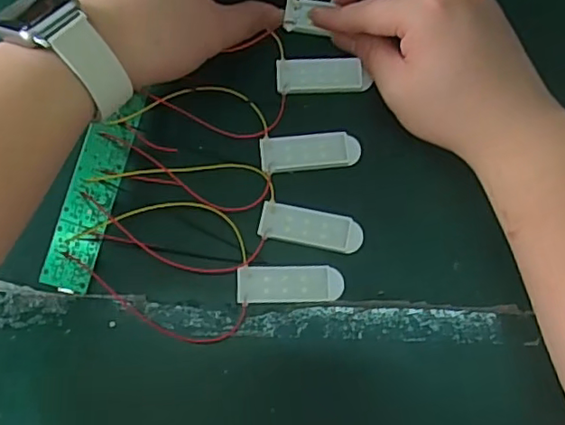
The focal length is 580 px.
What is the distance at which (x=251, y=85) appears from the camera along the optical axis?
0.355 m

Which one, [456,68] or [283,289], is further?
[283,289]

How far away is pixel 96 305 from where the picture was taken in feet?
1.053

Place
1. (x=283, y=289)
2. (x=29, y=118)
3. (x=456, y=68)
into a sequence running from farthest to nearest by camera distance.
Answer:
1. (x=283, y=289)
2. (x=456, y=68)
3. (x=29, y=118)

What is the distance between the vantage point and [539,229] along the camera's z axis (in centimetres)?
28.4

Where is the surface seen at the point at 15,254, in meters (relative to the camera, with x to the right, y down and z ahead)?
(-0.149, 0.023, 0.325)

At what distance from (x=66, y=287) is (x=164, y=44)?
13.8 centimetres

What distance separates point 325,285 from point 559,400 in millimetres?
134

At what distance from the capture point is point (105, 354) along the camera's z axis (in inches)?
12.50

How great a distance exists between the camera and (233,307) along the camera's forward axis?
323 mm

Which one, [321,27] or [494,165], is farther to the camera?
[321,27]

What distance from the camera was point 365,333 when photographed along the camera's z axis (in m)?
0.320

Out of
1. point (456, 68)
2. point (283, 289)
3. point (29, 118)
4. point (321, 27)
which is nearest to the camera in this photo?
point (29, 118)

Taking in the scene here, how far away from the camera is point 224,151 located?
0.344 metres

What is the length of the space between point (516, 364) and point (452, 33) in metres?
0.179

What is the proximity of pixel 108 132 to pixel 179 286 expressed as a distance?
9.7cm

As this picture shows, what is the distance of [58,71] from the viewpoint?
25.4 centimetres

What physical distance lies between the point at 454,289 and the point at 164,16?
0.211 meters

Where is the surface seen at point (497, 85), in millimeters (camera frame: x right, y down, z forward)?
(110, -65, 297)

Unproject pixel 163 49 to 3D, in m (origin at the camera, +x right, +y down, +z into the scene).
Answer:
(-0.058, -0.079, 0.282)

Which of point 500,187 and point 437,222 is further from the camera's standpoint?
point 437,222

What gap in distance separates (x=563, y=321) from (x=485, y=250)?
6.0cm

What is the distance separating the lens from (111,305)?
0.321 metres
